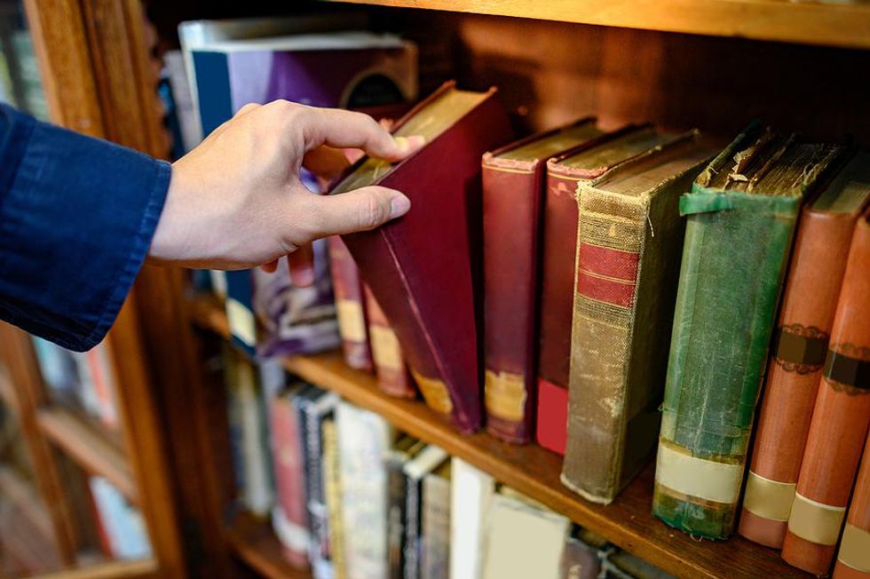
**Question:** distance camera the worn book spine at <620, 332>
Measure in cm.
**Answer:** It's 68 cm away.

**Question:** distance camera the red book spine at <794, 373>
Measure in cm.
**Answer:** It's 65 cm away.

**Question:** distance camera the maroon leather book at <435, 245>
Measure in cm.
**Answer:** It's 76 cm away.

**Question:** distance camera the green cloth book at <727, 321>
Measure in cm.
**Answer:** It's 64 cm away.

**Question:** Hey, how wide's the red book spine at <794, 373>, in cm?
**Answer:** I'd say 3 cm.

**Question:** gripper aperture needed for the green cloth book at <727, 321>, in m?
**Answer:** Something like 0.06 m.

